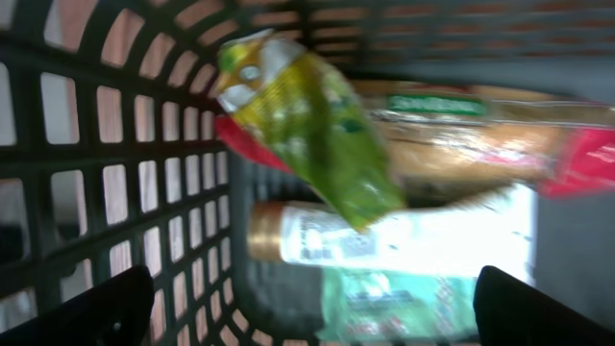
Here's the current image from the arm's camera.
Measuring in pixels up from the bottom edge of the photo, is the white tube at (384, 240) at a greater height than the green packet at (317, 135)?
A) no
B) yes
A)
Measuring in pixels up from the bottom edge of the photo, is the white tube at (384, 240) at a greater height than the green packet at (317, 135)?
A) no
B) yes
A)
